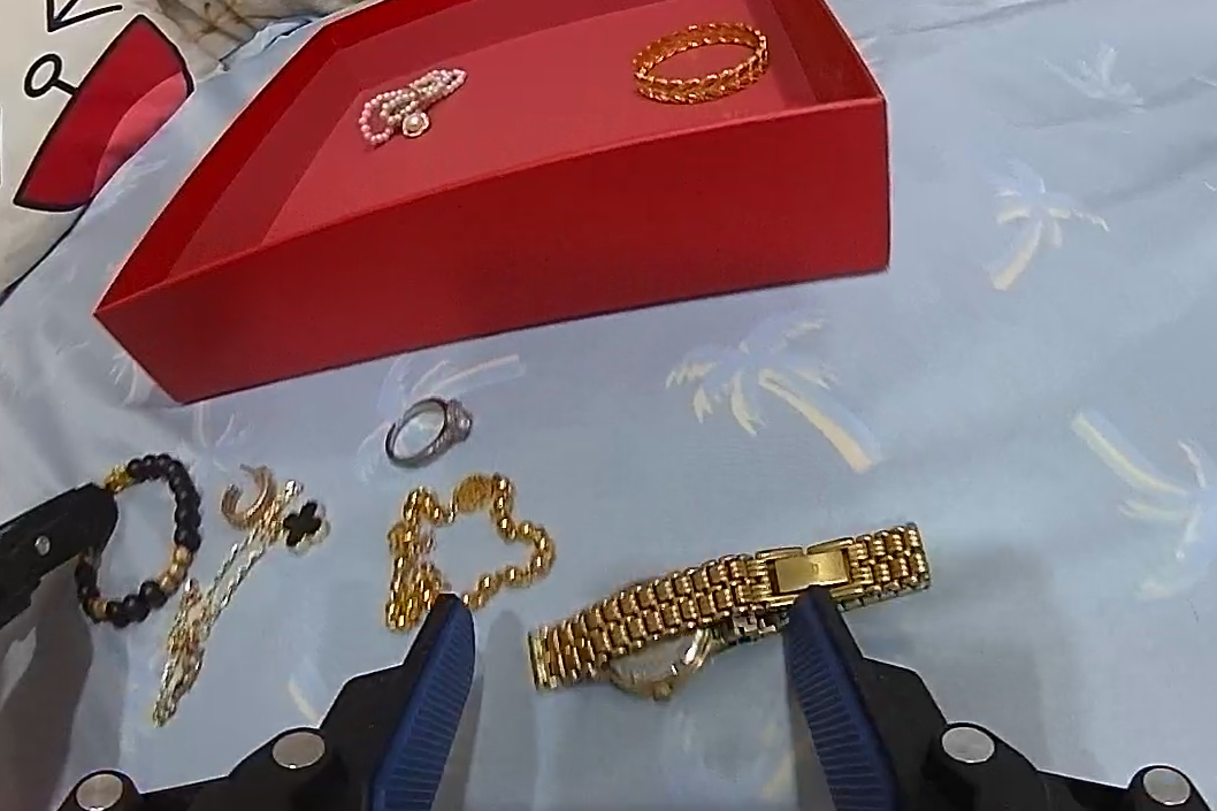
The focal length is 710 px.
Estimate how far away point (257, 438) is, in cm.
19.6
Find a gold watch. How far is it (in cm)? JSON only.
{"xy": [721, 599], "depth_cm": 12.4}
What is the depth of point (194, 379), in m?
0.208
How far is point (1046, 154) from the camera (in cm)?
18.6
